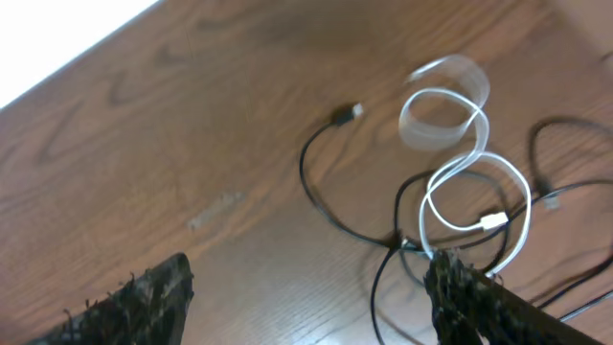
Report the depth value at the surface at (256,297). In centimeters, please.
39.4
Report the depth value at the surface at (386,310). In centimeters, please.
37.1
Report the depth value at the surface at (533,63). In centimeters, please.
37.7
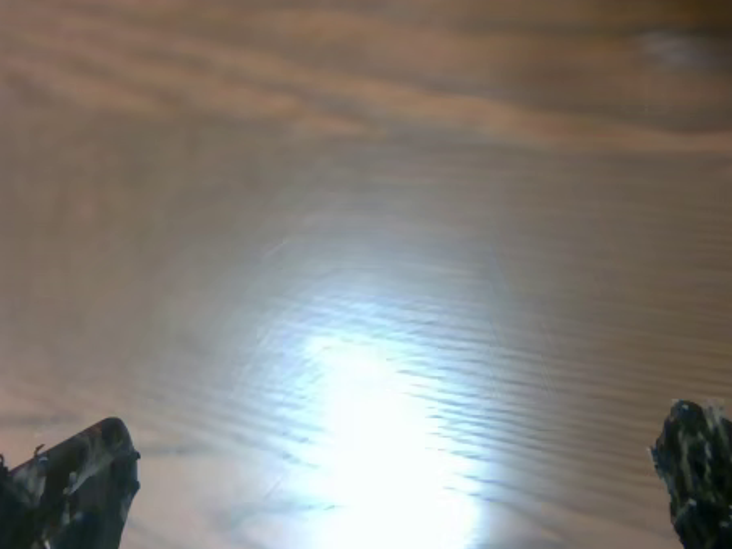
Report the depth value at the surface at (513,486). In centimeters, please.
25.0
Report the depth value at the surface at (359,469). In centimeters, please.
27.1
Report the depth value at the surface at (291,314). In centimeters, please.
26.4
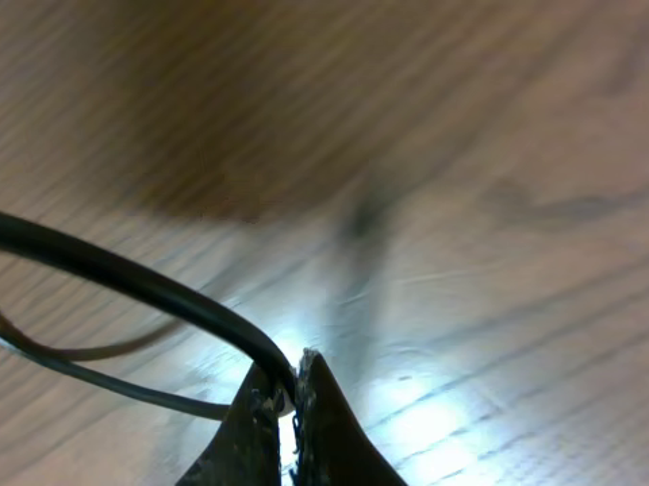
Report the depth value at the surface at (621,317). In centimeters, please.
17.2
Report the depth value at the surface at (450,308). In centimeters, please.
16.4
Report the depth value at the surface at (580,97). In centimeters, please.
15.5
